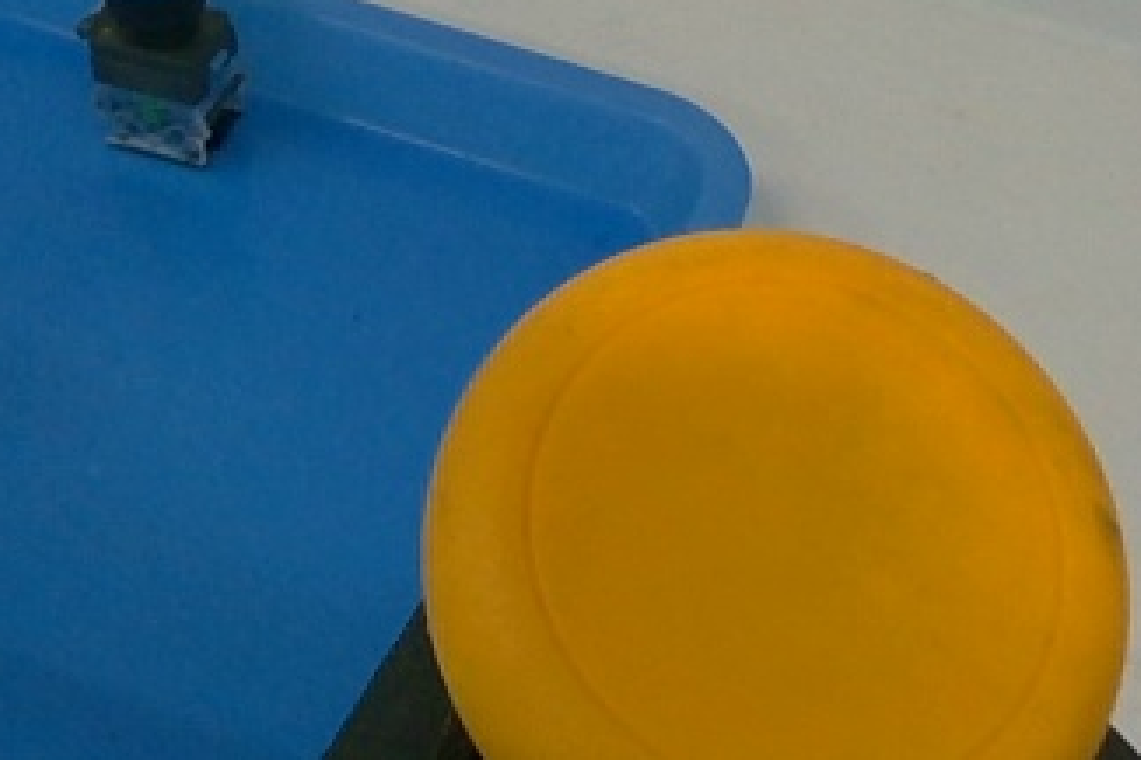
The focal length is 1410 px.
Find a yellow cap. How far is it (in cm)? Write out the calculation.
Pixel: (778, 555)
Opposite edges: (425, 579), (1125, 579)
Apparent span = 1125 - 425 = 700 px
Physical span ≈ 3.7 cm
Distance from the camera = focal length × physical span / apparent span = 1410 × 3.7 / 700 = 7.5 cm
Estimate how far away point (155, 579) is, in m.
0.323
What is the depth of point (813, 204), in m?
0.433
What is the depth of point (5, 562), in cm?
32.2
